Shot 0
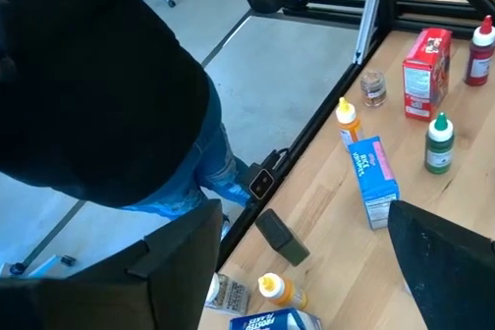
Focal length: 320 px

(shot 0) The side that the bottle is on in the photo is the right.
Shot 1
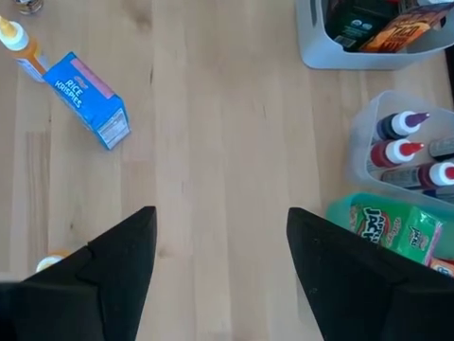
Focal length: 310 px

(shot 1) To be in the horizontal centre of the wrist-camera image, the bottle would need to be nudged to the right.
